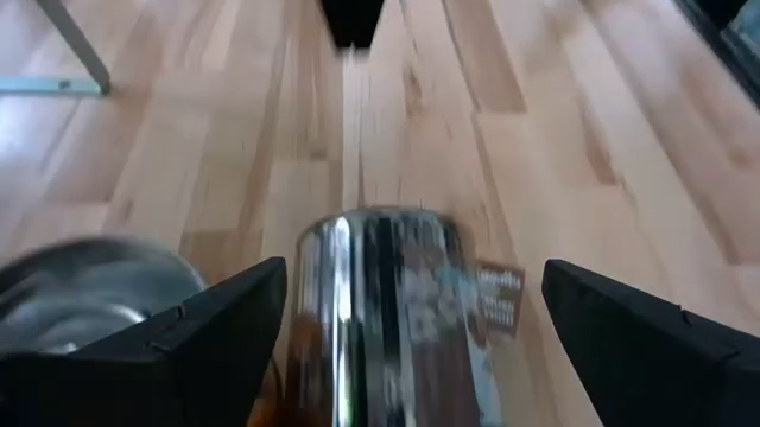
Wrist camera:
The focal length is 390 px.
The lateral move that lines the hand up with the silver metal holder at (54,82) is 24.1 cm left.
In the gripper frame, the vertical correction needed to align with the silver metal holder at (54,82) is 5.3 cm up.
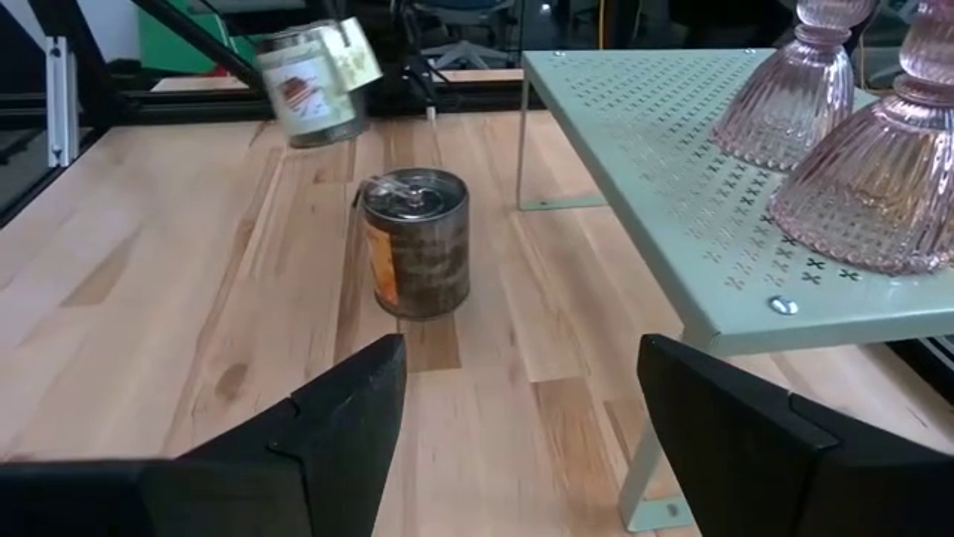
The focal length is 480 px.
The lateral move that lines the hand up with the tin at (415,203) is 6.0 cm left.
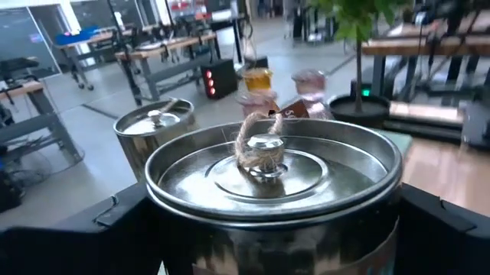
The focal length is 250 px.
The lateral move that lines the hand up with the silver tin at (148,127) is 10.8 cm left.
